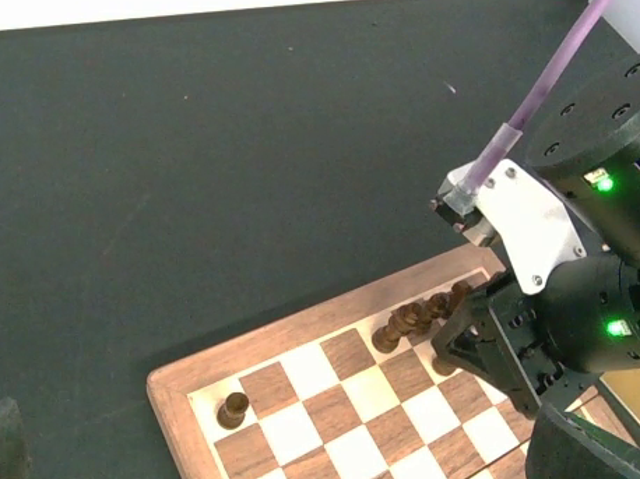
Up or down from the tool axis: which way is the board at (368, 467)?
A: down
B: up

A

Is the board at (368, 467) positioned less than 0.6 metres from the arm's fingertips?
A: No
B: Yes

B

